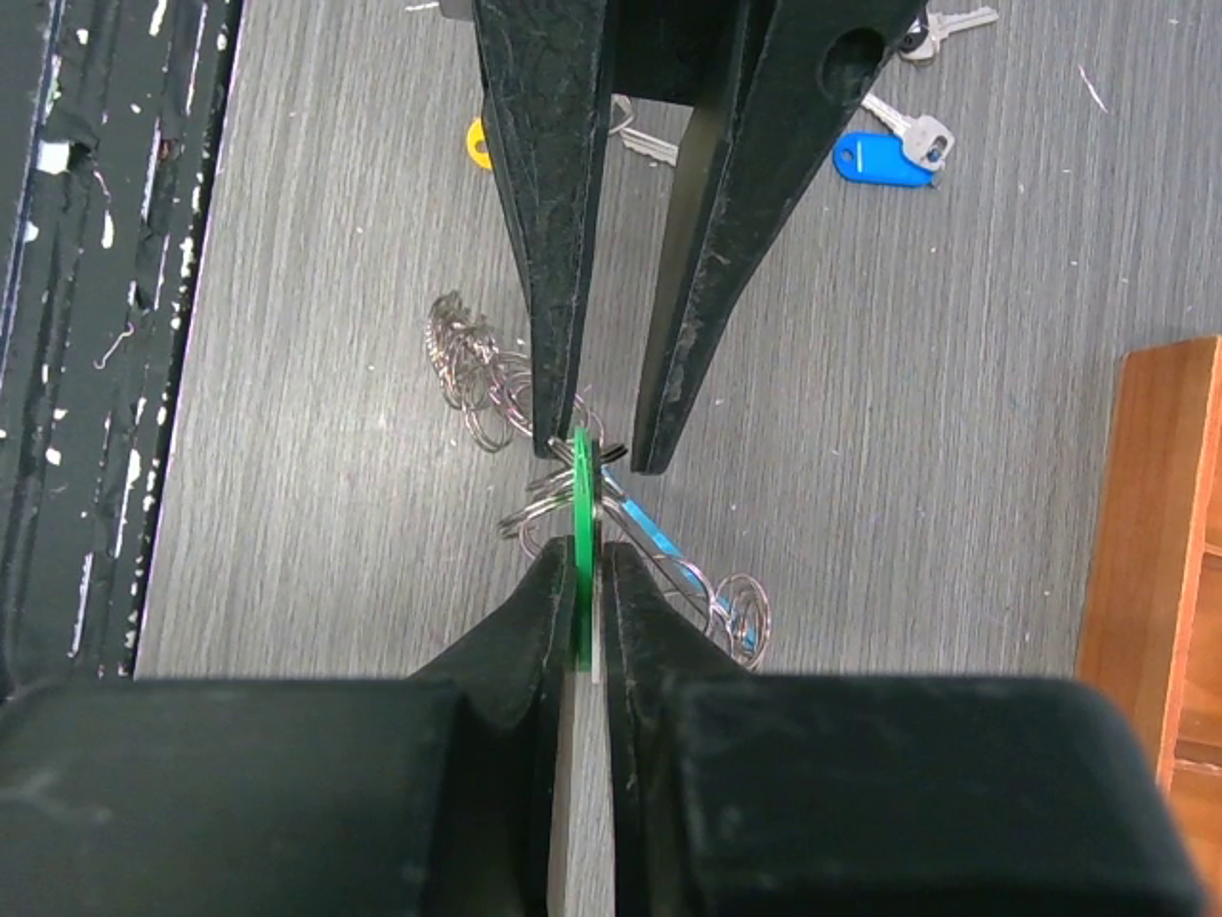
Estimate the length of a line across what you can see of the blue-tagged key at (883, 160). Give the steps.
Actual size ~ 2.2 cm
Edge pixels: (881, 184), (887, 135)
Size in pixels = sqrt((887 - 881)**2 + (184 - 135)**2) = 49 px
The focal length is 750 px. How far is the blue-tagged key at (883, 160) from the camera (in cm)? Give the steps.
Distance from the camera = focal length * actual size / size in pixels = 750 * 2.2 / 49 = 33.7 cm
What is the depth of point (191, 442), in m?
0.29
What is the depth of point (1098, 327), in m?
0.34
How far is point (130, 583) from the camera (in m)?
0.28
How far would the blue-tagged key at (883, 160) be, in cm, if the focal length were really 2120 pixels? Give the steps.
Distance from the camera = focal length * actual size / size in pixels = 2120 * 2.2 / 49 = 95.2 cm
